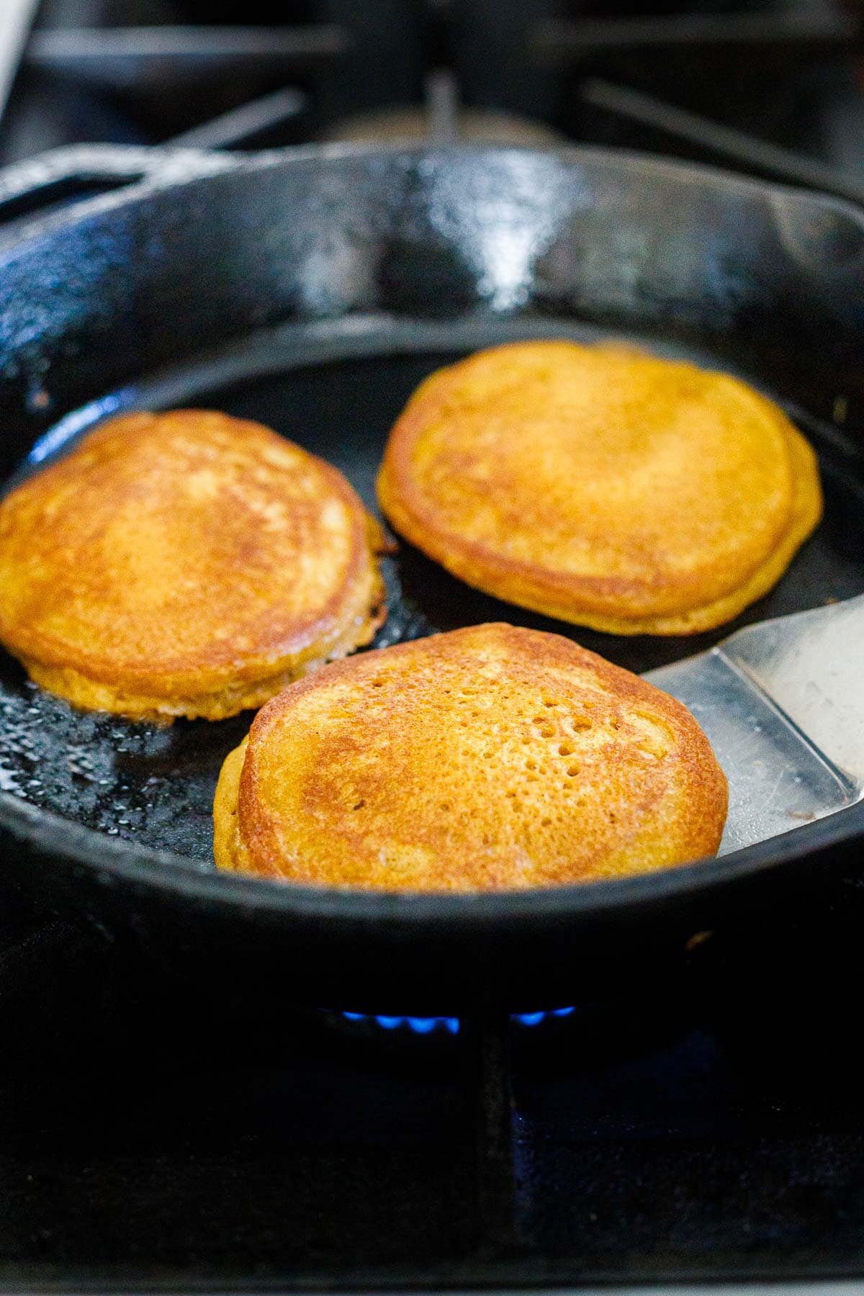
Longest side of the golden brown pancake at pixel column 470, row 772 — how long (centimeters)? Somewhere around 10.2 centimetres.
